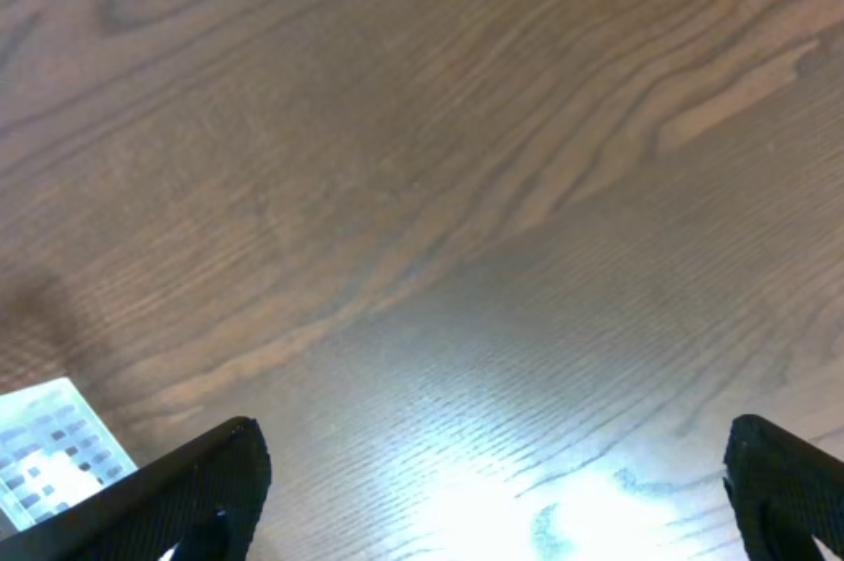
Operator: What's the distance from my viewpoint to the white basket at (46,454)? Tell me briefly.
Robot: That's 32.9 cm.
Operator: gripper has to go right for the white basket? Yes or no?
Robot: no
